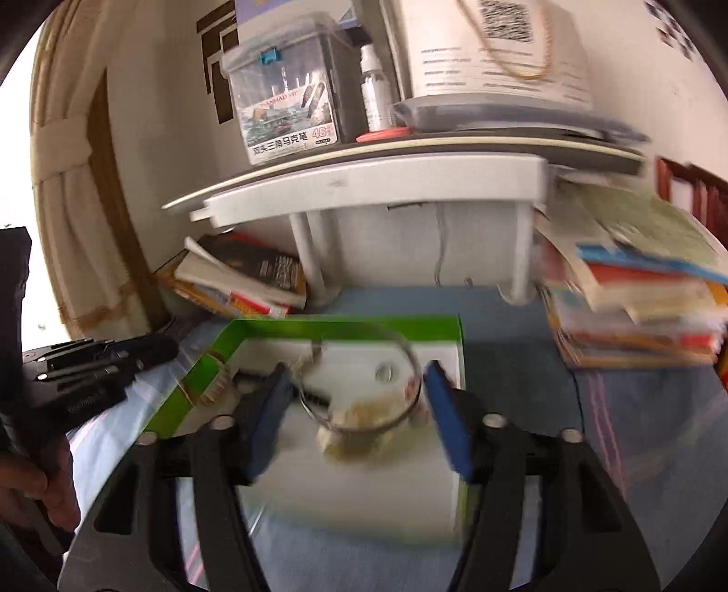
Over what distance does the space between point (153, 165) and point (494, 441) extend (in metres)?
0.664

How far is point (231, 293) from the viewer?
43.2 centimetres

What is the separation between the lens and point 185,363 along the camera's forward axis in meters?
0.384

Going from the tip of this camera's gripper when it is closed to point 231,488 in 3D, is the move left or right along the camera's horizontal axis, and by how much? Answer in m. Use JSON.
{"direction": "left", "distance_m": 0.032}

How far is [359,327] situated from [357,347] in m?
0.028

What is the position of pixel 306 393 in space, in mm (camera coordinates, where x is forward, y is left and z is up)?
(300, 60, -110)

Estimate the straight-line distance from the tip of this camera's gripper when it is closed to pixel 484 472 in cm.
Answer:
7.9

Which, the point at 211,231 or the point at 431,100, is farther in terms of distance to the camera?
the point at 211,231

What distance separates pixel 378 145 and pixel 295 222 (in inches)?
11.80

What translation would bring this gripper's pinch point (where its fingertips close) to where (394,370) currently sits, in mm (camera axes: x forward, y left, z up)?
(169, -36, -45)

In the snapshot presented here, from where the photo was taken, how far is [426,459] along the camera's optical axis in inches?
8.25

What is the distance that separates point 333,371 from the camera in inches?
12.42

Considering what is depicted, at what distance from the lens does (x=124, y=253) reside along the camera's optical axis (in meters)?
0.368

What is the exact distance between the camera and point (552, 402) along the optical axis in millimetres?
220

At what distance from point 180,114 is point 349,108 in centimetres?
46.5

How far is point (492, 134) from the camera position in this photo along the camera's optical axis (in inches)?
5.41

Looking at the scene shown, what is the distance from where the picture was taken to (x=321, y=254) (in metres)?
0.492

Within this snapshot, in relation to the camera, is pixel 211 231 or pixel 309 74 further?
pixel 211 231

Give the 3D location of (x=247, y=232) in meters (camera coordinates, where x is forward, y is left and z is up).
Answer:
(0.550, 0.239, 0.134)

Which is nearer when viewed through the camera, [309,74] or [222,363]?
[309,74]

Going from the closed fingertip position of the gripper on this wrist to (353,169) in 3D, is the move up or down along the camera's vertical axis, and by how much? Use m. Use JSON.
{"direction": "up", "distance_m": 0.113}

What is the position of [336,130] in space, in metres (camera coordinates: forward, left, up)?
(0.271, 0.026, 0.183)

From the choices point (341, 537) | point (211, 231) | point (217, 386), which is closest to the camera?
point (341, 537)

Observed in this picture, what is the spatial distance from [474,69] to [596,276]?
0.249 meters

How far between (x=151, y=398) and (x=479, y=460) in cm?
44.6

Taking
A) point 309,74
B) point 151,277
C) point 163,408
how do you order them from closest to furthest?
point 163,408
point 309,74
point 151,277

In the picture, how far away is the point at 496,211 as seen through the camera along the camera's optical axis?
39.5 centimetres
